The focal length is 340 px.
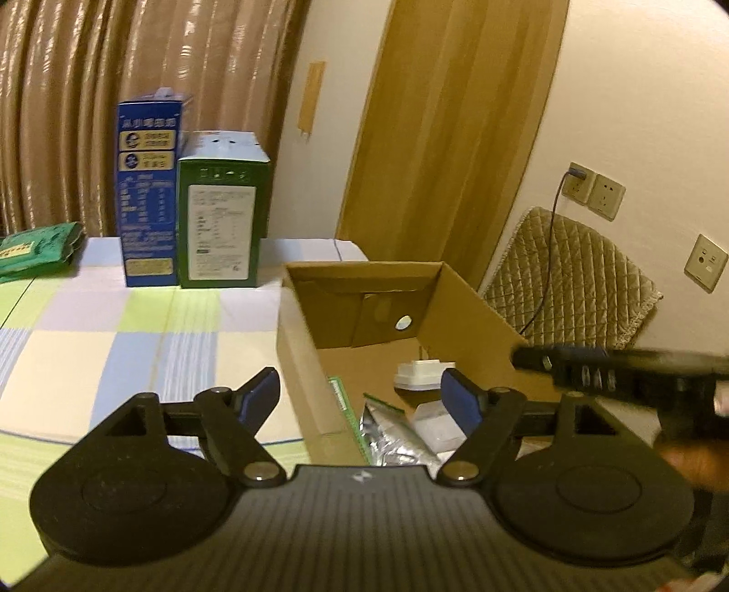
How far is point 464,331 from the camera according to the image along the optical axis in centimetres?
39.3

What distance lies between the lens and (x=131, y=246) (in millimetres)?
396

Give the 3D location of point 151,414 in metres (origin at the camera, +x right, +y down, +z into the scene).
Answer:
(-0.056, 0.033, 0.073)

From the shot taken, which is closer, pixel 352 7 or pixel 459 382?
pixel 459 382

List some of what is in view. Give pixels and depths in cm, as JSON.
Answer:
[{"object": "open cardboard box", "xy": [479, 314], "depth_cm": 36.8}, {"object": "white charger", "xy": [422, 374], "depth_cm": 37.2}]

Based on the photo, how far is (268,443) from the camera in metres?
0.30

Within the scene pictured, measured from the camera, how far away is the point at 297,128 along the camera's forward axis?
101.0cm

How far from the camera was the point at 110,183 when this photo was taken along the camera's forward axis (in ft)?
3.40

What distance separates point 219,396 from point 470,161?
78.0 centimetres

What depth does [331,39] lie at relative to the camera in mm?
744

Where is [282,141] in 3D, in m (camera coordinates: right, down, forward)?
(-0.302, -0.573, 1.187)

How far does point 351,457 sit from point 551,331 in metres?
0.66

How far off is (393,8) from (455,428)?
2.253 feet

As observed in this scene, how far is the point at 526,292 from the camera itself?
754mm

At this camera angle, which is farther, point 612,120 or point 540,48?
point 540,48

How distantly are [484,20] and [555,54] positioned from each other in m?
0.26

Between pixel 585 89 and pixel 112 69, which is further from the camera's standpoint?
pixel 112 69

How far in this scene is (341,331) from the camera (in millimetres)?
418
